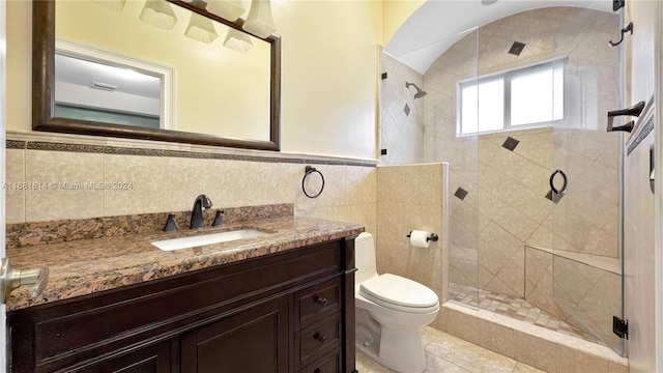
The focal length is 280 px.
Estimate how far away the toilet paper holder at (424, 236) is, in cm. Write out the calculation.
Opposite edges: (406, 236), (438, 237)
Real size ≈ 24.7 cm
Size in the image = √((438 - 406)² + (237 - 236)²) = 32 px
Depth = focal length · real size / size in the image = 280 · 24.7 / 32 = 216.1 cm
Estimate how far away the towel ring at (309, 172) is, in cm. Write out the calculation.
Opposite edges: (311, 165), (311, 198)
Real size ≈ 22.1 cm
Size in the image = 198 - 165 = 33 px
Depth = focal length · real size / size in the image = 280 · 22.1 / 33 = 187.5 cm
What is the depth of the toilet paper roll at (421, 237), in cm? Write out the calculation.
Opposite edges: (409, 241), (431, 241)
Real size ≈ 16.7 cm
Size in the image = 431 - 409 = 22 px
Depth = focal length · real size / size in the image = 280 · 16.7 / 22 = 212.5 cm
